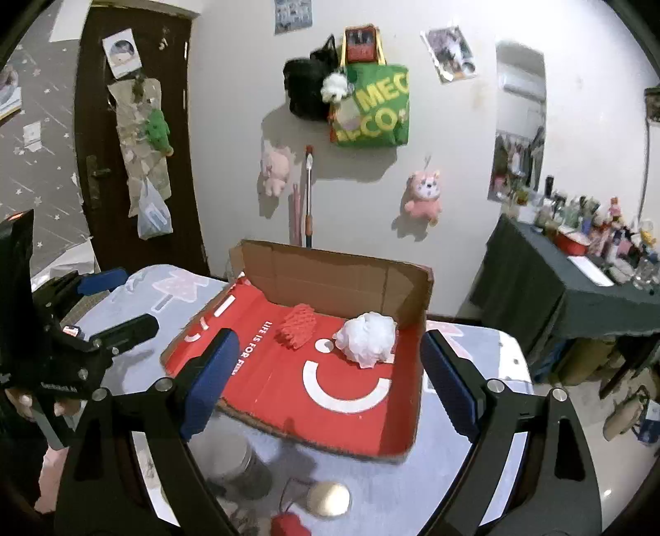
Tell me the distance from the viewpoint to the white fluffy toy at 367,337. Give it in meters. Around 0.364 m.
How wide does the hand have to open to take the white fluffy toy at 367,337? Give it in meters. Around 0.092 m.
